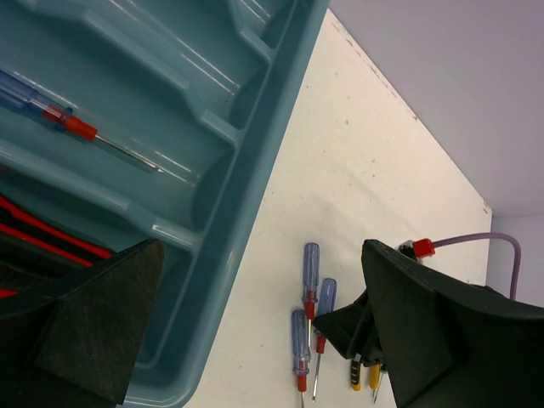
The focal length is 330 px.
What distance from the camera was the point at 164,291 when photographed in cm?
31.4

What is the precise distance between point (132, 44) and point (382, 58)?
1.604 feet

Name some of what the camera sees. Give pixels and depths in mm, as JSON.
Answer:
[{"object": "tray", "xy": [256, 154], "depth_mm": 324}]

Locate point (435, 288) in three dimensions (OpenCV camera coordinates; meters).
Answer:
(0.043, 0.021, 0.087)

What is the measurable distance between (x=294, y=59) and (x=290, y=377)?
1.278 feet

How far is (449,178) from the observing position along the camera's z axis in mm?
773

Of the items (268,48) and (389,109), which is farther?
(389,109)

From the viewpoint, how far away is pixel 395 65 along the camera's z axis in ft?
2.013

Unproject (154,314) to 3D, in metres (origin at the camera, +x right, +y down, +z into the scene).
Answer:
(-0.111, 0.098, 0.306)

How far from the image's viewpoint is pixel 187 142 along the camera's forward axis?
13.47 inches

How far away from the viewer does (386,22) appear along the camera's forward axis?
0.546m

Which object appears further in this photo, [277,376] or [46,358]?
[277,376]

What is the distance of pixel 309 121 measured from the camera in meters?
0.496

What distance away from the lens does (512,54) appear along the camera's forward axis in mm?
526

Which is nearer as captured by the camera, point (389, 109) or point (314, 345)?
point (314, 345)

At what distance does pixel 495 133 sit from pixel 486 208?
0.985 feet

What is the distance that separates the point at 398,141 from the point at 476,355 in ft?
2.085

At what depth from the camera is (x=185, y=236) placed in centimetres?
30.3
